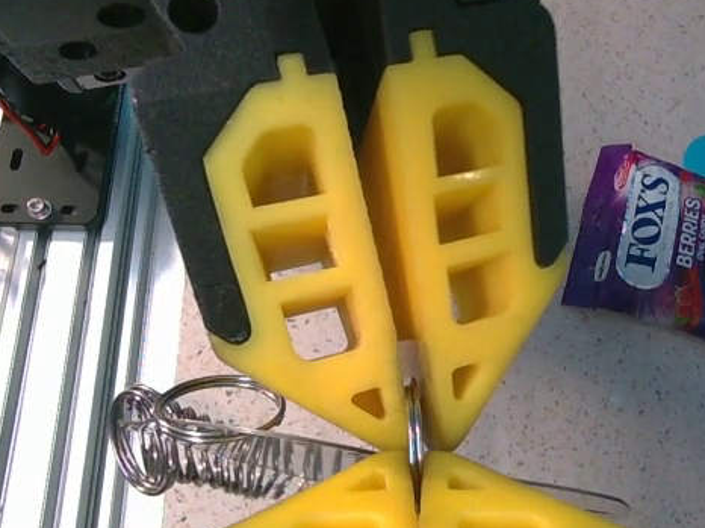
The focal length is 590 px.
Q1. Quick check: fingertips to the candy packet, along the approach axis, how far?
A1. About 11.8 inches.

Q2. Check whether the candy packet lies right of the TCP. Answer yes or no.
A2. Yes.

